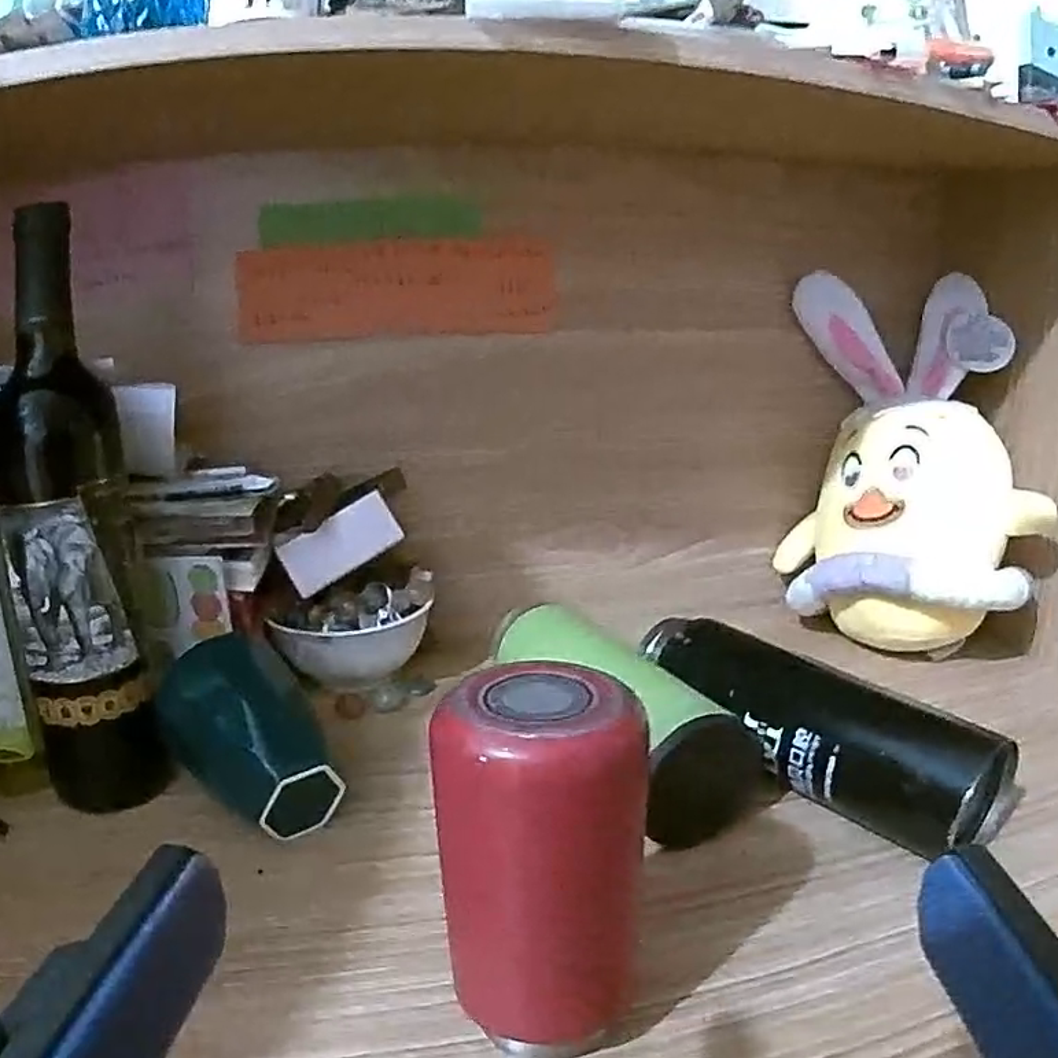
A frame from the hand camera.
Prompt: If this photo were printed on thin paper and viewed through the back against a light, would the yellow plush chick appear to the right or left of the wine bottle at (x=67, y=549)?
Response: left

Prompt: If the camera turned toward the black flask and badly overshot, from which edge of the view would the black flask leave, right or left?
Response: left

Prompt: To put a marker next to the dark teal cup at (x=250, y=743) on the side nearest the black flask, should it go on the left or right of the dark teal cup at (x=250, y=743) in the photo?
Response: right

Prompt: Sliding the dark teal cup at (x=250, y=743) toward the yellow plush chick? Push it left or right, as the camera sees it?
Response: right

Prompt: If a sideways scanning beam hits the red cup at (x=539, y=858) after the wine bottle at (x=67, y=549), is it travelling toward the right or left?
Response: right

